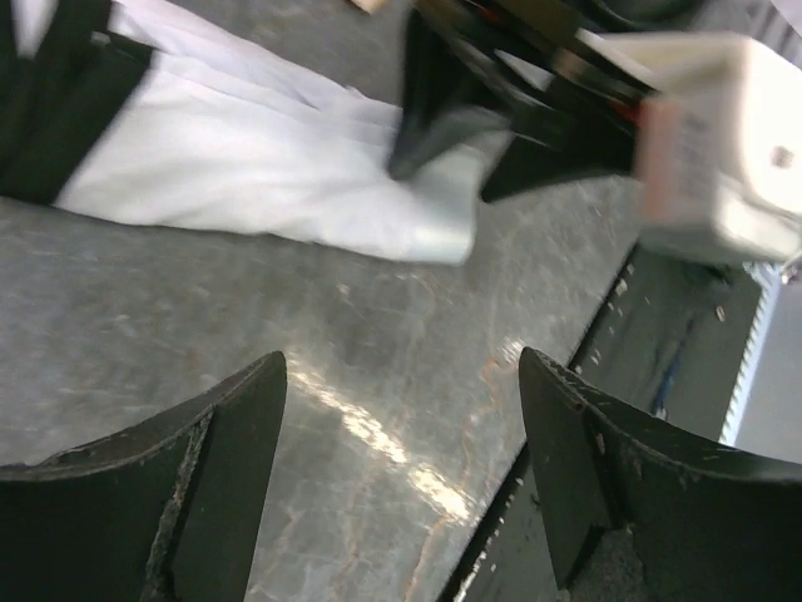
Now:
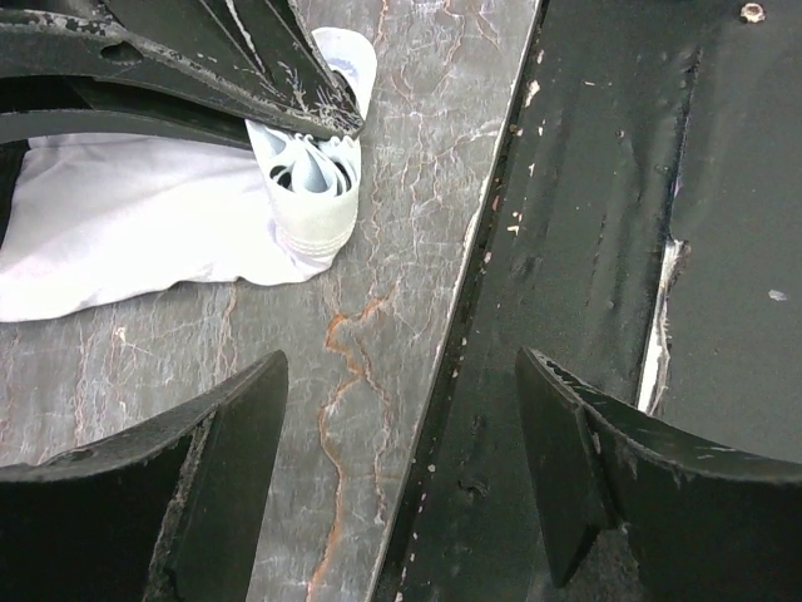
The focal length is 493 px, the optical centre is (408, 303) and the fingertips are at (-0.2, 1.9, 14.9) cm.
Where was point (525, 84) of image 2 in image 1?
[619, 279]
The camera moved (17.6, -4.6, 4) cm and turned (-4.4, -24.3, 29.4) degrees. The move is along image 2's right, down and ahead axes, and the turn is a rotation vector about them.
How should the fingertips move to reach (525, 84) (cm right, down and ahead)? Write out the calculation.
Match in image 1: (619, 279)
Lens distortion: small
Corrected for the turn = (619, 279) rotated by (4.4, 24.3, -29.4) degrees = (868, 25)
Parallax in x = 868 - 525 = 343 px
Pixels from centre = 868 - 408 = 460 px
Depth = (focal length × move right - pixels from centre × move ahead) / parallax = (493 × 17.6 - 460 × 4) / 343 = (8676.8 - 1840) / 343 = 6836.8 / 343 = 19.9 cm
Right of the camera = (x - centre x) × depth / focal length = (525 - 408) × 19.9 / 493 = 4.7 cm
Down from the camera = (y - centre y) × depth / focal length = (84 - 303) × 19.9 / 493 = -8.8 cm
From the fingertips = (right, down, depth) - fingertips = (4.7, -8.8, 19.9) - (-0.2, 1.9, 14.9) = (4.9, -10.7, 5.0) cm
Between the fingers? no
